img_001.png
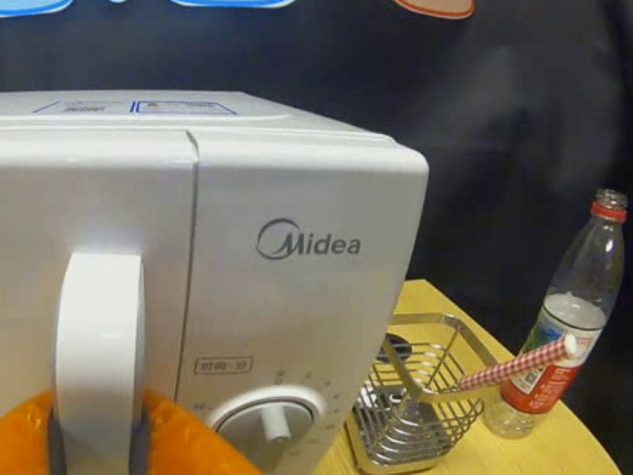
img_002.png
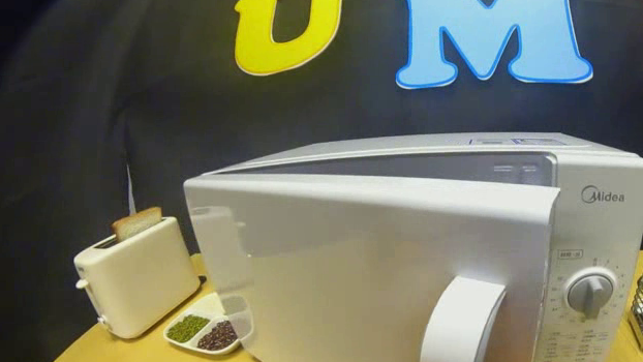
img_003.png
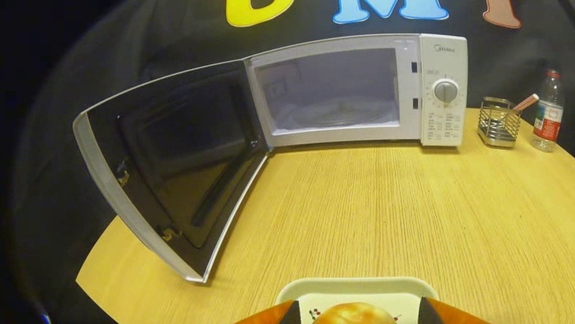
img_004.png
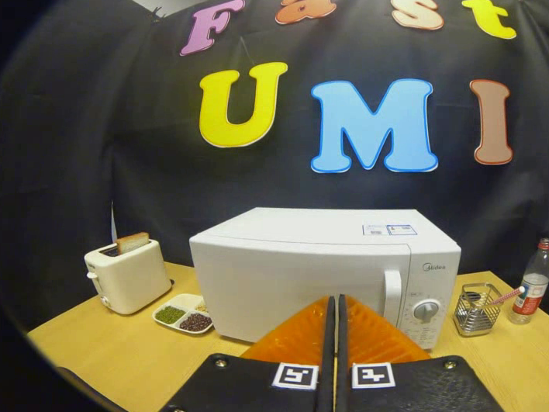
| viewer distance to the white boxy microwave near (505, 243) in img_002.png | 0.093 meters |
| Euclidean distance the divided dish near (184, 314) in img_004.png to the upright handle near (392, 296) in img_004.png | 0.471 meters |
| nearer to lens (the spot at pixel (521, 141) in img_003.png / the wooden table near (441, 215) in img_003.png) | the wooden table near (441, 215) in img_003.png |
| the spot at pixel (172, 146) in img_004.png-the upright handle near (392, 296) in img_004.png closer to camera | the upright handle near (392, 296) in img_004.png |
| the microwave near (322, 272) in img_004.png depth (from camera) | 0.316 meters |
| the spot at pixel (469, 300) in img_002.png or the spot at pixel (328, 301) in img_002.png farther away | the spot at pixel (328, 301) in img_002.png |
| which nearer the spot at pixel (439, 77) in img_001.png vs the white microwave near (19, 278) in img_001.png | the white microwave near (19, 278) in img_001.png |
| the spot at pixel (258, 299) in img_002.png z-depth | 0.240 meters |
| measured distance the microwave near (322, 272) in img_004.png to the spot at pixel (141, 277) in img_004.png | 0.476 meters |
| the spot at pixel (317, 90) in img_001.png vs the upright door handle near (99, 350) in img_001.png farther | the spot at pixel (317, 90) in img_001.png |
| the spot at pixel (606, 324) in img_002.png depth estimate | 0.164 meters |
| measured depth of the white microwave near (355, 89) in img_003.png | 0.378 meters |
